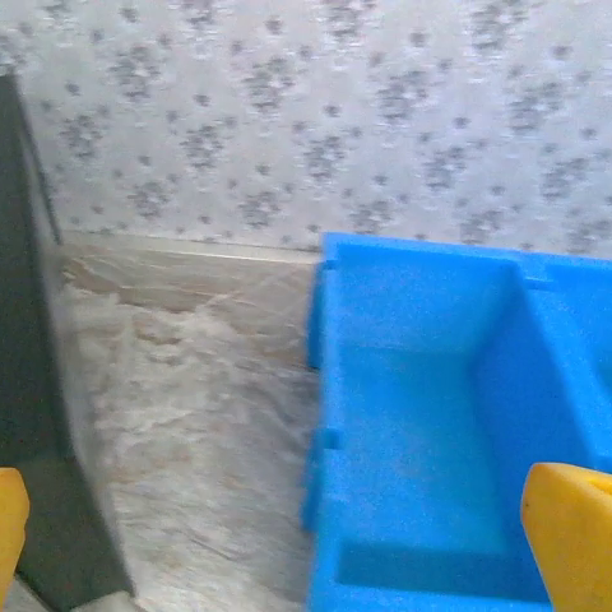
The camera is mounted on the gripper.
**Question:** At what distance from the camera does the blue tray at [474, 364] appear, in centimeters? Roughly is fine.
**Answer:** 42 cm

**Question:** The blue tray, left or right of the fingertips, and how much, in centimeters? Roughly is fine.
**Answer:** right: 18 cm

